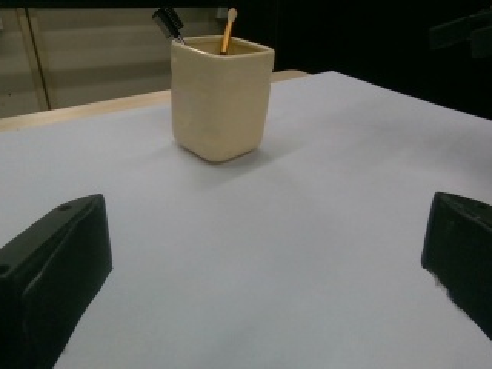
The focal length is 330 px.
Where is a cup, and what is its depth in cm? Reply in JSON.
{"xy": [219, 82], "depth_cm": 29.4}
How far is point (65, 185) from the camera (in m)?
0.297
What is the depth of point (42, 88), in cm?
133.6
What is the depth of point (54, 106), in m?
1.403
